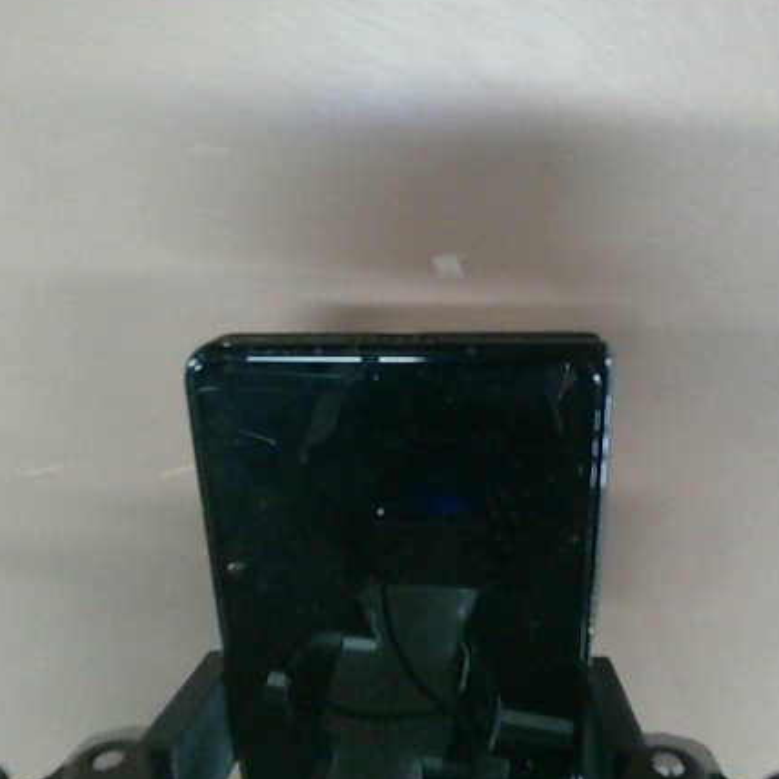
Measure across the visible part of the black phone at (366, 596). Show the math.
Real size ≈ 6.8 cm
Opposite edges: (217, 596), (594, 596)
Size in pixels = 594 - 217 = 377 px
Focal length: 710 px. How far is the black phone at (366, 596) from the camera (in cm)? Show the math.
Depth = focal length * real size / size in pixels = 710 * 6.8 / 377 = 12.8 cm
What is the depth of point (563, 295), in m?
0.165
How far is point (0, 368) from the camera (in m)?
0.175
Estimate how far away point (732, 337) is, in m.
0.168
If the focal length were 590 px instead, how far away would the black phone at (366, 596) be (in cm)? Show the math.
Depth = focal length * real size / size in pixels = 590 * 6.8 / 377 = 10.6 cm
